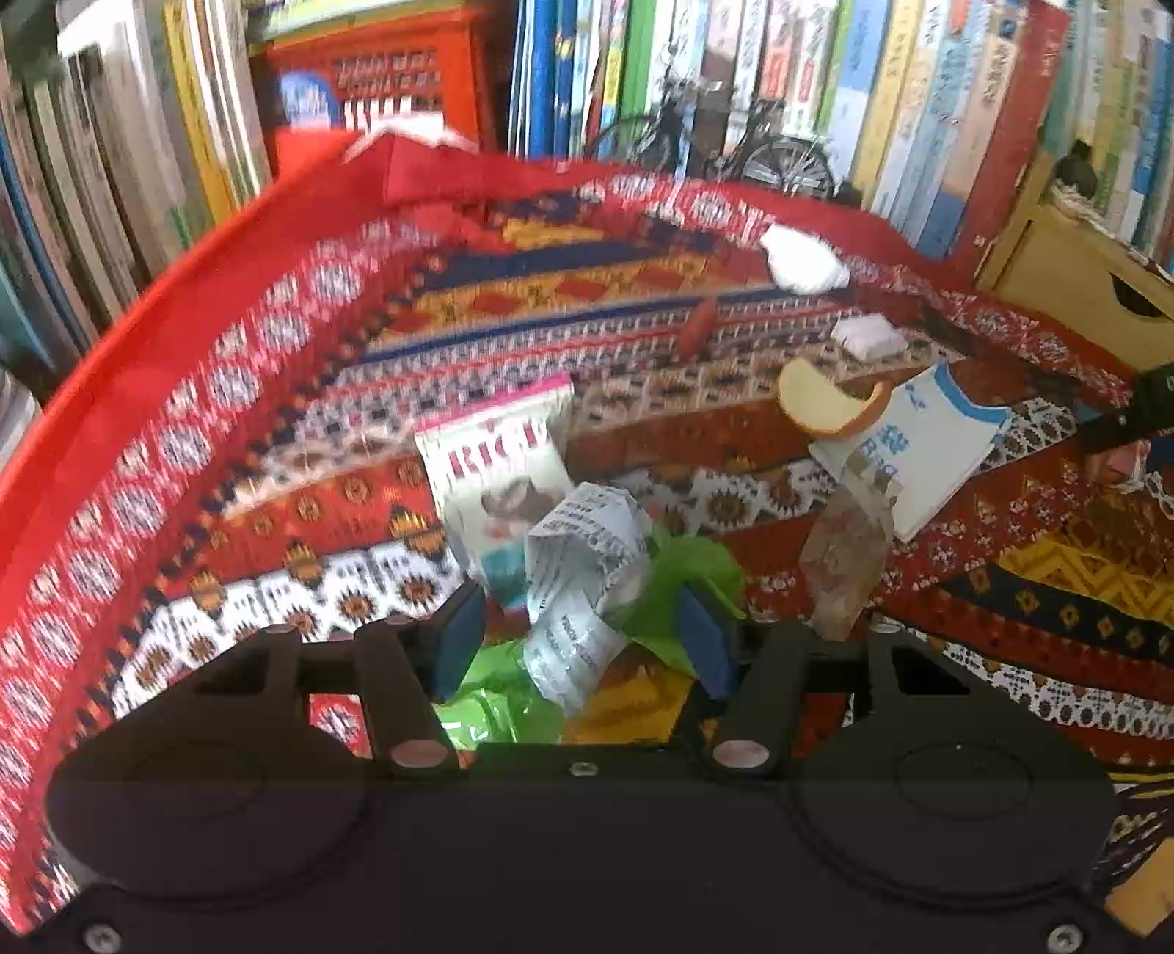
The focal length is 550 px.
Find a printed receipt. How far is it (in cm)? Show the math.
Position in the image: (588, 548)
Opposite edges: (527, 596), (629, 601)
Apparent size = sqrt((629 - 527)**2 + (601 - 596)**2) = 102 px
Real size ~ 2.7 cm
Depth = focal length * real size / apparent size = 550 * 2.7 / 102 = 14.6 cm
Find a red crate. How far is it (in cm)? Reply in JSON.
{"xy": [425, 61], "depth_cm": 29.1}
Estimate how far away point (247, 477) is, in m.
0.209
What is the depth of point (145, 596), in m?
0.175
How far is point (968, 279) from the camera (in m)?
0.304
